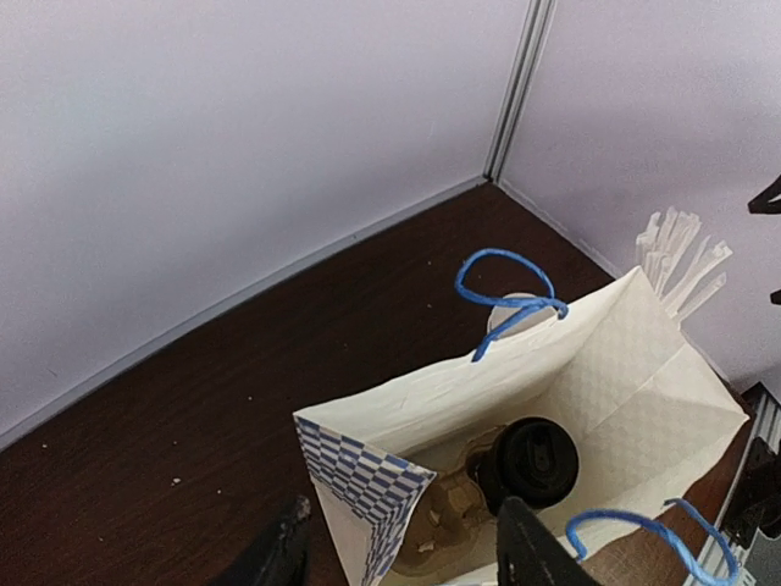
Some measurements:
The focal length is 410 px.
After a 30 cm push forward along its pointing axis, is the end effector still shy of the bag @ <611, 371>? No.
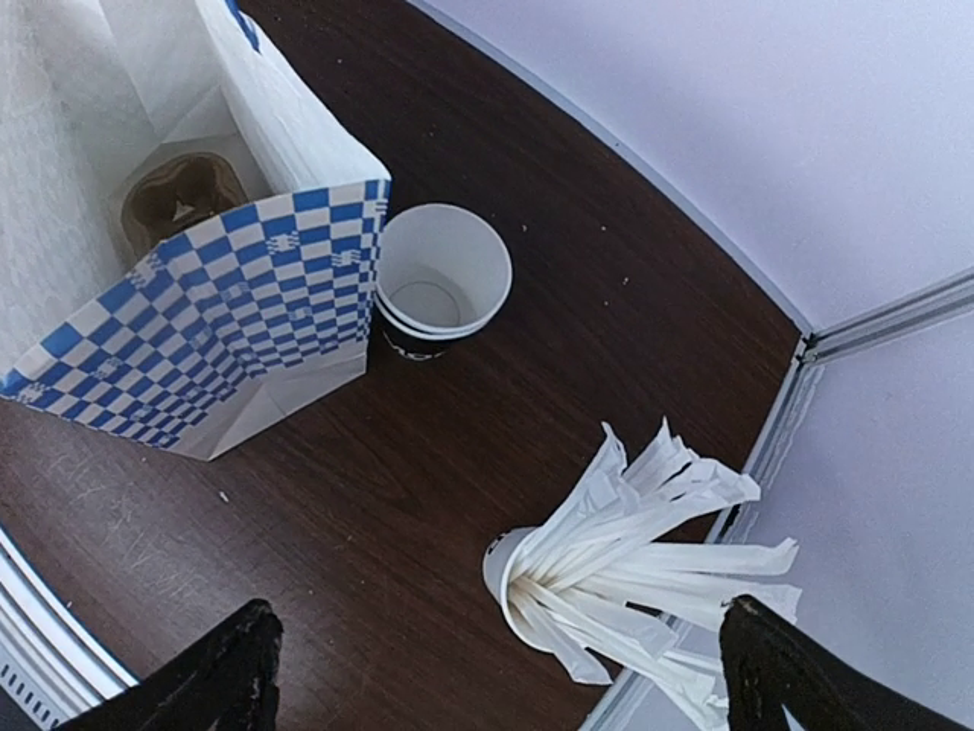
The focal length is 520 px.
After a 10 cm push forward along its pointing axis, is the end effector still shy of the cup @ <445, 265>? Yes.
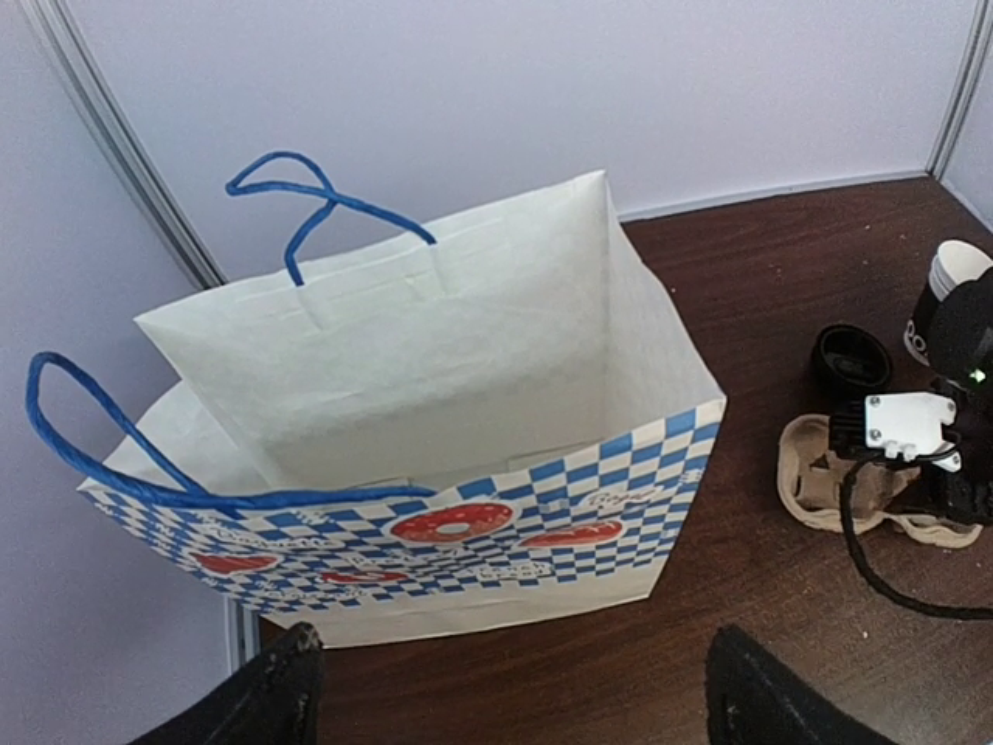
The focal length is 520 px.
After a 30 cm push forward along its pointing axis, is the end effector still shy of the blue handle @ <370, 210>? No.
